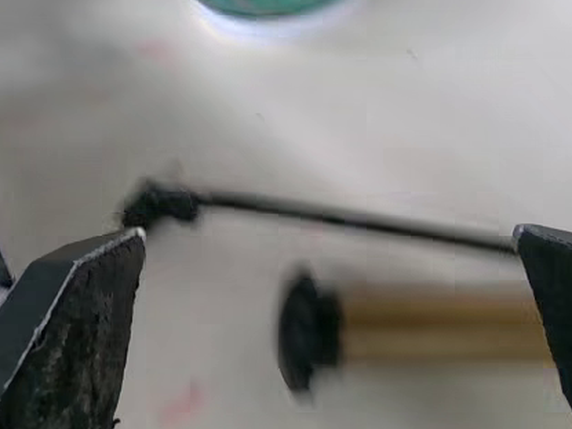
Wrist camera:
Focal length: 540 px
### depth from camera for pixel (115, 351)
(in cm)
about 8.4 cm

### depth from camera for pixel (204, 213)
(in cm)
about 26.2 cm

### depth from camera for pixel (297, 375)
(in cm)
about 20.0 cm

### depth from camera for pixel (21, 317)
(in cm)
about 6.3 cm

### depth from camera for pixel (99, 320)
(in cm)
about 7.8 cm

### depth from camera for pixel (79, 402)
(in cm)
about 7.0 cm

